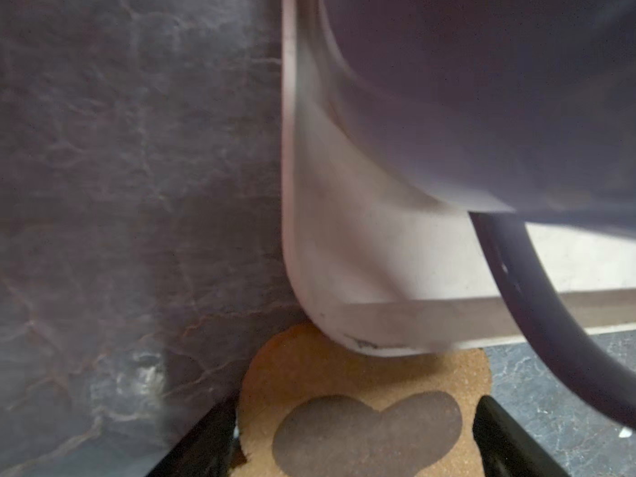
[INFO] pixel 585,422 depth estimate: 0.129 meters.
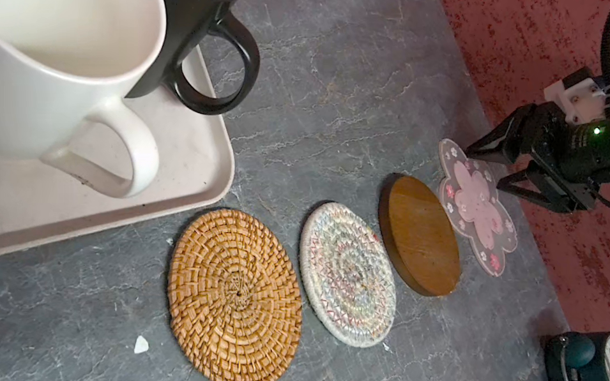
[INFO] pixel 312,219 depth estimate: 0.352 meters.
